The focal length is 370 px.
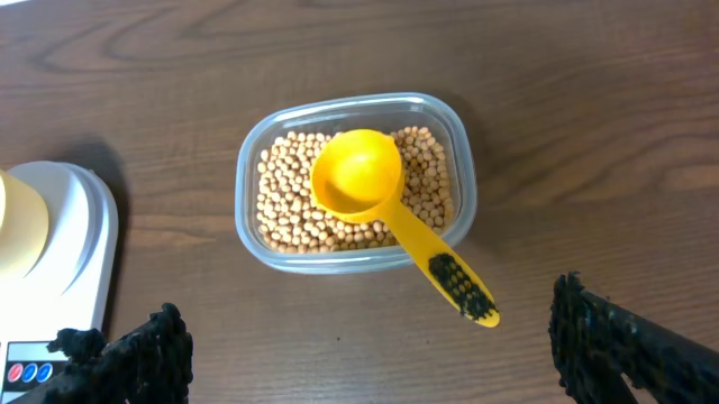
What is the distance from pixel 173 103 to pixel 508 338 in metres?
0.379

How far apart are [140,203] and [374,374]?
26.4 cm

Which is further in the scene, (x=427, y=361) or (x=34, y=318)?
(x=34, y=318)

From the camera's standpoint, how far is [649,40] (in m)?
0.322

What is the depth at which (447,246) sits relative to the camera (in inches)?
8.28

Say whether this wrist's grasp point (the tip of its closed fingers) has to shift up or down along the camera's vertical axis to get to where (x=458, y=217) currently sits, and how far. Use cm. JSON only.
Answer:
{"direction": "up", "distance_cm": 2.4}

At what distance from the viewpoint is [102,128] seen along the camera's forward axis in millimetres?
383

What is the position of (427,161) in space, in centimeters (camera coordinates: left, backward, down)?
(-5.2, -26.5, -2.8)

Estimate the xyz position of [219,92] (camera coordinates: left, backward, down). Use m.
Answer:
(0.140, -0.373, -0.110)

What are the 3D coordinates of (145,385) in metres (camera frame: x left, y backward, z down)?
(0.048, -0.082, 0.042)

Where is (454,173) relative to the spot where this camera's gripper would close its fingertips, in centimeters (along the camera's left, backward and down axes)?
(-6.6, -14.9, -5.3)

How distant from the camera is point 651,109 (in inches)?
11.93

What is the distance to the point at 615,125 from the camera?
30.3 centimetres

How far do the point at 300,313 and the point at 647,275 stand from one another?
0.262 m

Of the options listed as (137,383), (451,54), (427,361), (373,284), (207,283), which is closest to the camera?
(137,383)

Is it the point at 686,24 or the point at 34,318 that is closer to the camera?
the point at 34,318

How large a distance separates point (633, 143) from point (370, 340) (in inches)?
10.49

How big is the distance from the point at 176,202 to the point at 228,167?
0.058 m

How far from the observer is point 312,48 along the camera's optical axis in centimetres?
37.3

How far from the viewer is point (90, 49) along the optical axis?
42.2cm

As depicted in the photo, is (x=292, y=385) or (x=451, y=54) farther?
(x=451, y=54)

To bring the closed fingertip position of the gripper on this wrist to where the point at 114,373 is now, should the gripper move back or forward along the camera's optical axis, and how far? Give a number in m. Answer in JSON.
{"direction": "back", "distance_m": 0.024}

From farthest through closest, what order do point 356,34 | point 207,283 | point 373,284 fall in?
point 356,34 → point 207,283 → point 373,284

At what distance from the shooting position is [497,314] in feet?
0.631

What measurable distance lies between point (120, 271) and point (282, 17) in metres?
0.301

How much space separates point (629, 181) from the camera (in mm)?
287

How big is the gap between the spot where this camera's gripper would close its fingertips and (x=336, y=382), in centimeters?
20.4
